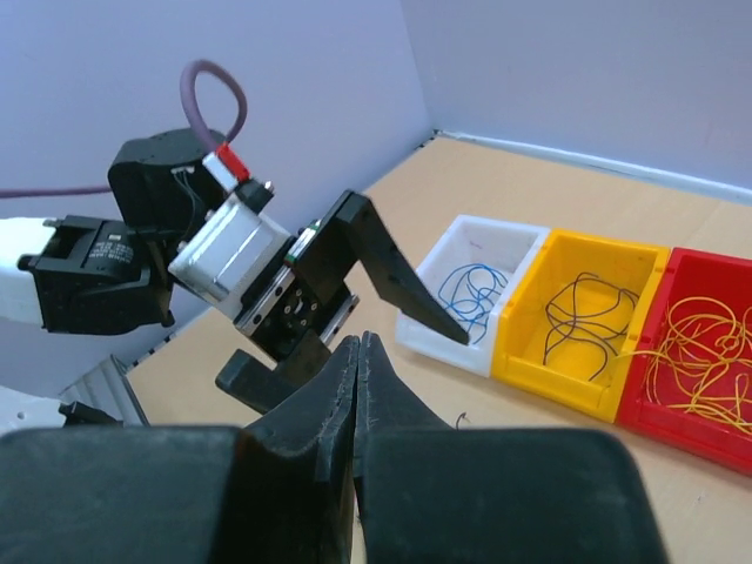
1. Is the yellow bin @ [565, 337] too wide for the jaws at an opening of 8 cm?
Yes
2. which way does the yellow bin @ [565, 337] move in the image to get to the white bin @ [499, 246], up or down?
up
